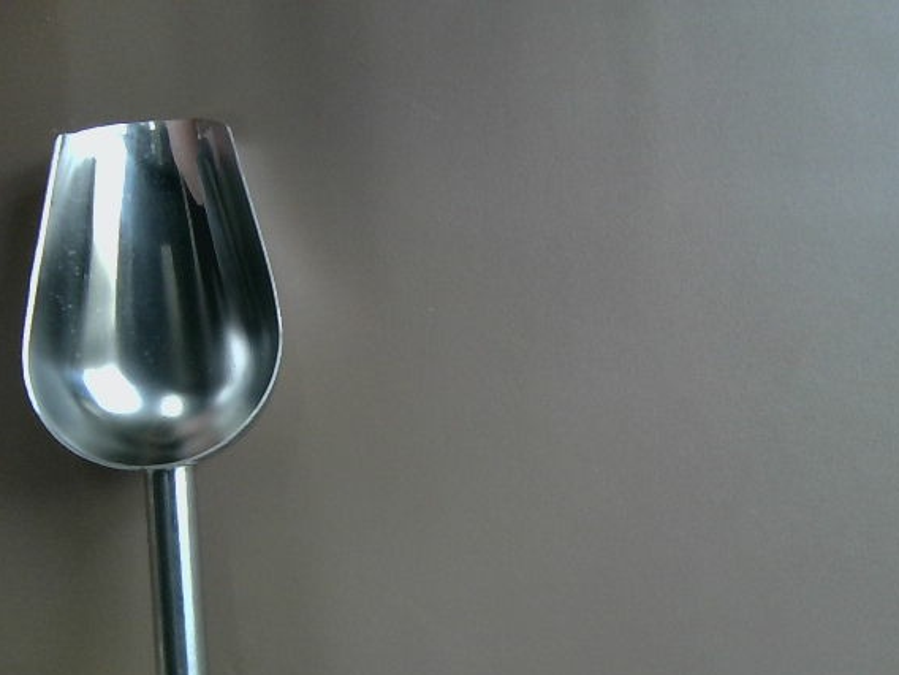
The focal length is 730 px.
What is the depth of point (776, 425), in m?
0.333
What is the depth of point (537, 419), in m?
0.327
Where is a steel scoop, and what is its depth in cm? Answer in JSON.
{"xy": [154, 336], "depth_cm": 29.8}
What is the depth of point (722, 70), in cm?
32.6
